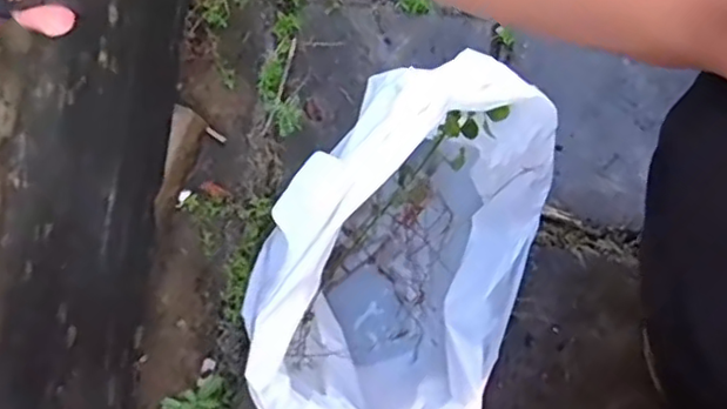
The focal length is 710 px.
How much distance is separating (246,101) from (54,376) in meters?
0.308

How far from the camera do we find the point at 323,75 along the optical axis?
67.7 cm

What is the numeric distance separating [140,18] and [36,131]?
153mm

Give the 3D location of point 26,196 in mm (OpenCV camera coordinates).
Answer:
(-186, -5, 411)

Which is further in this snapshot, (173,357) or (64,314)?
(173,357)

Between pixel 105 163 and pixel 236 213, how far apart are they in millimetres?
175

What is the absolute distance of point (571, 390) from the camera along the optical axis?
2.037ft

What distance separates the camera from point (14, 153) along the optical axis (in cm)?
39.3

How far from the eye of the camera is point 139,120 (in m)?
0.557

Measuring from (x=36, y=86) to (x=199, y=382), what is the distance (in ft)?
1.077

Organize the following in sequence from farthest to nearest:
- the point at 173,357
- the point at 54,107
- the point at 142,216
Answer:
the point at 173,357 > the point at 142,216 > the point at 54,107

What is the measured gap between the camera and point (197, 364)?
653 millimetres

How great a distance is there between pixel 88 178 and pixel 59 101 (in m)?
0.067

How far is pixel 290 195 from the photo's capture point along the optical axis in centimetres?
48.3

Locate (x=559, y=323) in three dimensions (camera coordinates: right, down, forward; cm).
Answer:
(17.5, 10.5, 62.6)

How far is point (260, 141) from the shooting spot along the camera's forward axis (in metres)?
0.675

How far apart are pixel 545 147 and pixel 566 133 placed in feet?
0.431

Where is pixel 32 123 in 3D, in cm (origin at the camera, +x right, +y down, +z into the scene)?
(-18.3, -4.6, 40.7)

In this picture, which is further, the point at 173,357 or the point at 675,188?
the point at 173,357

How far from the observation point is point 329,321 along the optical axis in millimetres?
616

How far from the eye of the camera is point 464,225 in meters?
0.605

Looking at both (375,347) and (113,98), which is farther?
(375,347)

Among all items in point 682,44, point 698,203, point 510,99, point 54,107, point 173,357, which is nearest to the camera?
point 682,44
